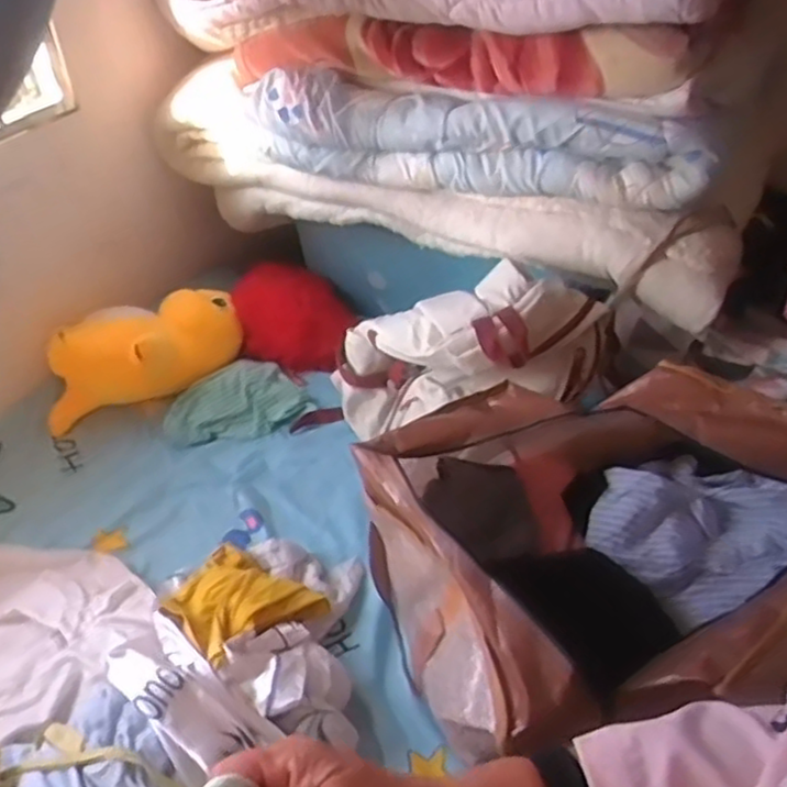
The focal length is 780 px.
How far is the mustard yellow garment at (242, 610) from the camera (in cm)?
101.3
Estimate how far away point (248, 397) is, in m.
1.30
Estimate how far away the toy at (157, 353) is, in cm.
128.4
